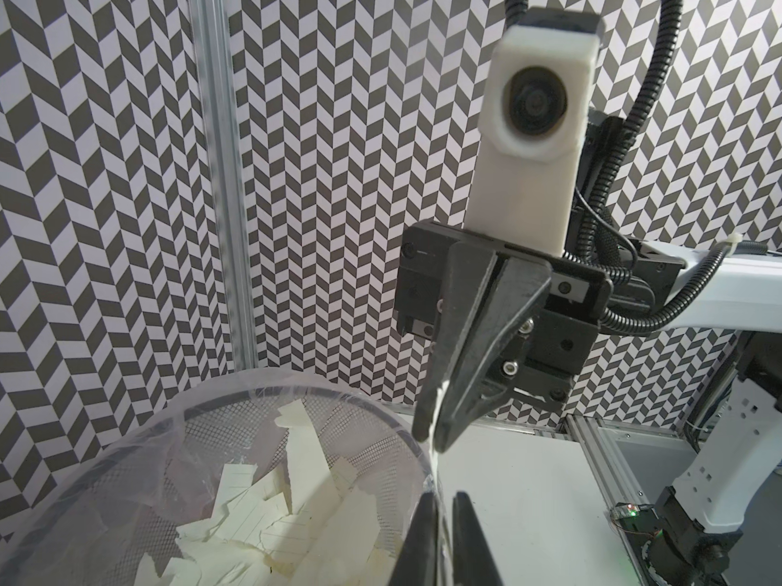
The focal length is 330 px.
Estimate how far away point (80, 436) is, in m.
0.35
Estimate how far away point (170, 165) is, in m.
0.41
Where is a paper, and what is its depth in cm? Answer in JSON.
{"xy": [341, 550], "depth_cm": 27.3}
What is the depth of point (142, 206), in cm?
37.8
